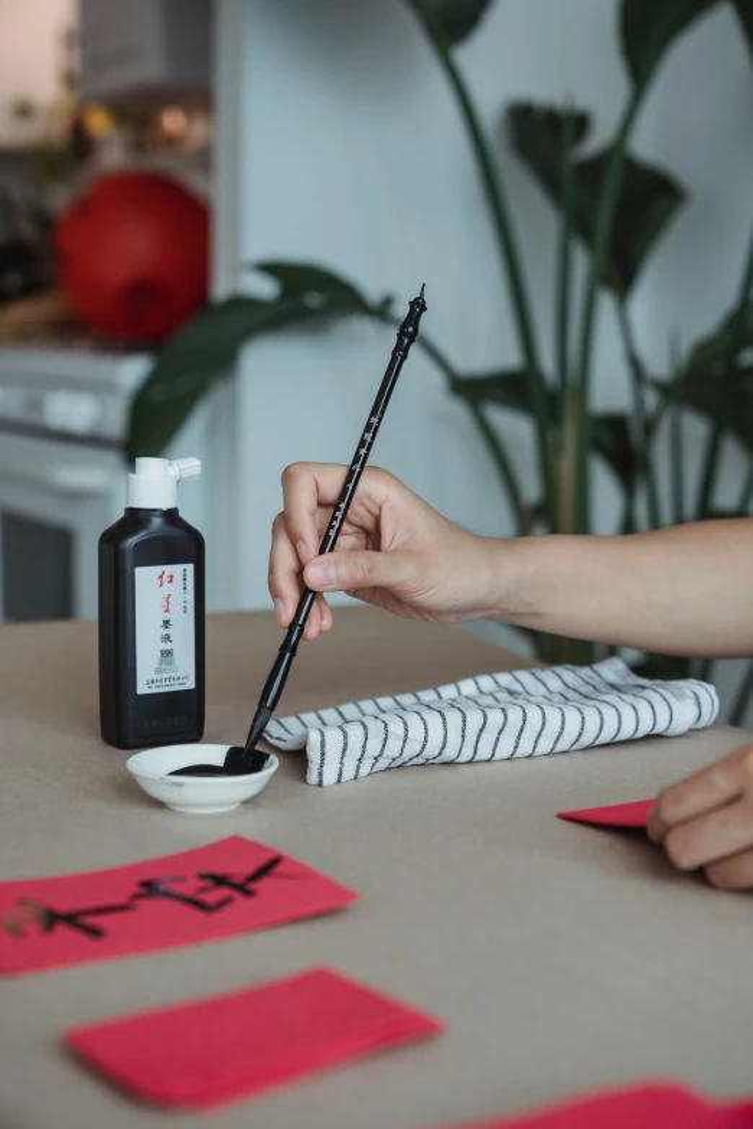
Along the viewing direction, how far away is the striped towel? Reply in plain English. Looks like 108.4 cm.
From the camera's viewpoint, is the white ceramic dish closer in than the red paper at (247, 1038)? No.
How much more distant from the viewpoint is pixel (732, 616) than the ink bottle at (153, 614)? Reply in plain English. I'd say 16.8 cm.
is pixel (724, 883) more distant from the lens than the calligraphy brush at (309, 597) No.
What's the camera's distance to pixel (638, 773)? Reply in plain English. Approximately 108.5 cm.
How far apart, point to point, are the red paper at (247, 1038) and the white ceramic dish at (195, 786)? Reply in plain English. 21.8 cm
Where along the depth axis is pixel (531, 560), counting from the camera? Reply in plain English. The depth is 120.9 cm.
